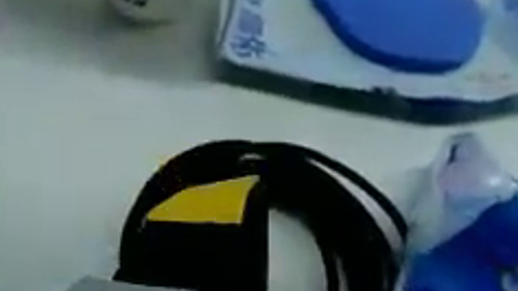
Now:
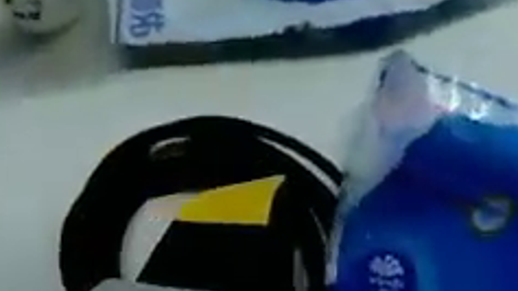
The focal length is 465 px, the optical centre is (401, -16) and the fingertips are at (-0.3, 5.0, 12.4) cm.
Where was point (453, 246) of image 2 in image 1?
out of view
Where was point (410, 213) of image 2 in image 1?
[454, 265]
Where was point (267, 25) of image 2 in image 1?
[355, 80]
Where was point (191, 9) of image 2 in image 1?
[289, 46]
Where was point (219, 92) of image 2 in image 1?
[303, 127]
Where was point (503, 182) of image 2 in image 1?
out of view
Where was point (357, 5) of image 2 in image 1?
[433, 83]
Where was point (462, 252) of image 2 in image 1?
out of view
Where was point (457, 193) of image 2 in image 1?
[496, 256]
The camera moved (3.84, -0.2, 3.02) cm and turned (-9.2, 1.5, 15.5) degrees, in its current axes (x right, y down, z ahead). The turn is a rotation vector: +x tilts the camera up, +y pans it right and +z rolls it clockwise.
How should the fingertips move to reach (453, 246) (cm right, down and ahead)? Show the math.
Same point in image 1: out of view, so can't triangulate
Depth by eye ≈ 13.2 cm
Right of the camera ≈ 1.7 cm
Down from the camera ≈ 8.4 cm
Offset = (right, down, depth) - fingertips = (1.7, 8.4, 13.2) - (-0.3, 5.0, 12.4) = (2.0, 3.4, 0.8) cm
Would closing now pinch that exact spot? no
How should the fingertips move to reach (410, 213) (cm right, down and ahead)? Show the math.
Same point in image 1: (454, 265)
Lens distortion: too large to triangulate
Depth by eye ≈ 12.6 cm
Right of the camera ≈ 0.2 cm
Down from the camera ≈ 6.7 cm
Offset = (right, down, depth) - fingertips = (0.2, 6.7, 12.6) - (-0.3, 5.0, 12.4) = (0.5, 1.7, 0.2) cm
Would closing now pinch that exact spot? maybe
